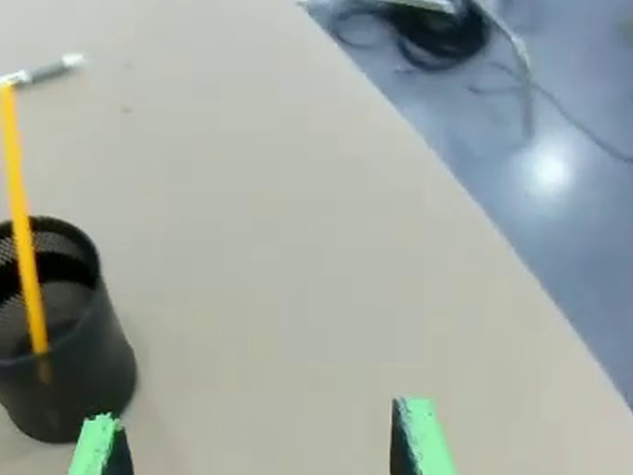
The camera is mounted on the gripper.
does the holder at (73, 372) sit closer to the lens than the point at (109, 271) does
Yep
The holder at (73, 372) to the point at (109, 271), how far?
About 4.8 inches
Identify the one closer to the camera: the point at (211, 301) or the point at (46, 144).
The point at (211, 301)
i need the depth for the point at (481, 33)
About 78.9 inches
How far does the camera sit from the point at (276, 417)?
About 13.5 inches
Could you work out the distance between the point at (481, 33) and the point at (238, 60)?
About 65.8 inches
What's the front-to-back distance from the point at (318, 240) to the point at (238, 60), relative to the camera?
About 4.3 inches
